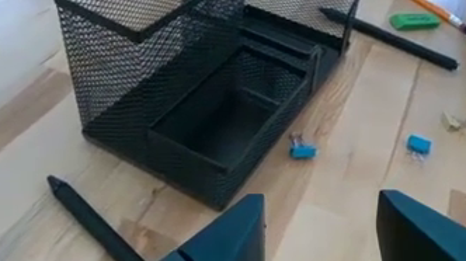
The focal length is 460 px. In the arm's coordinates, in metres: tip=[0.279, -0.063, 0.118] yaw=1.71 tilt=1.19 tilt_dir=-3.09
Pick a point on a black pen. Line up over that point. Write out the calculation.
Black pen: at (98, 223)
Spot straight below the gripper: below the picture
Offset right in the picture ≈ -0.083 m
Offset up in the picture ≈ 0.076 m
Picture right, in the arm's axes = (cos(yaw), sin(yaw)) = (cos(1.71), sin(1.71)) = (-0.139, 0.990)
Picture up, in the arm's axes = (-sin(yaw), cos(yaw)) = (-0.990, -0.139)
Move = offset right × picture right + offset up × picture up = -0.083 × (-0.139, 0.990) + 0.076 × (-0.990, -0.139) = (-0.064, -0.093) m
New position = tip + move = (0.279, -0.063) + (-0.064, -0.093) = (0.215, -0.156) m
Length of the move = √((-0.064)² + (-0.093)²) = 0.113 m
Lined up before moving (within 0.02 m)? 0.113 ≥ 0.02, so no
